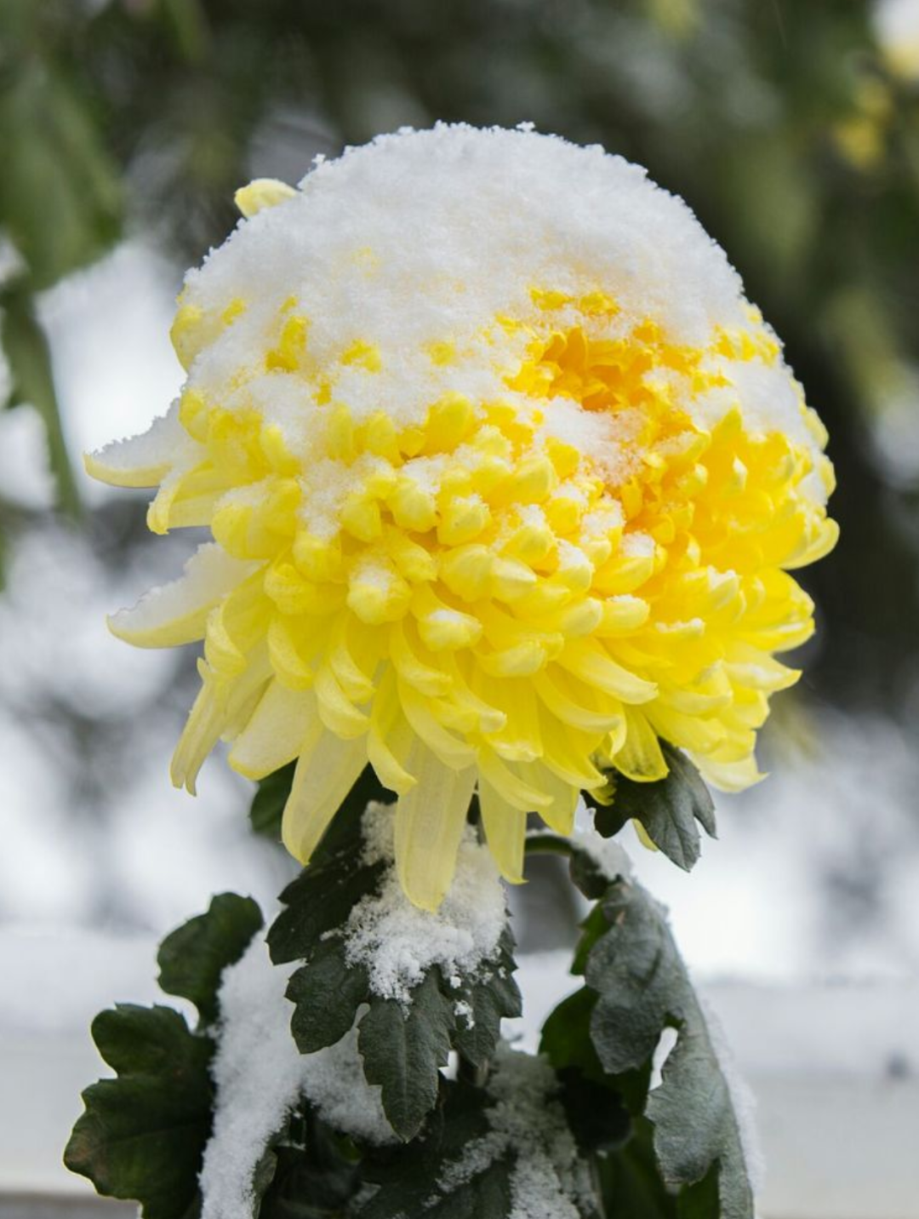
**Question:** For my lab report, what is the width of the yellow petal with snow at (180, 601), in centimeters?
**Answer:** 1.0 cm

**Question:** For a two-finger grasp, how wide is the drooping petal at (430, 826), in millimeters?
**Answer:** 10 mm

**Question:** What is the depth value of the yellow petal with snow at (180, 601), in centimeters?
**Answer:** 35.4 cm

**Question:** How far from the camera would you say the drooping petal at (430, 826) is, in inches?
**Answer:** 13.5 in

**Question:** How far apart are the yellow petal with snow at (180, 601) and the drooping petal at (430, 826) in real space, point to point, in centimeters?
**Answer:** 5.4 cm

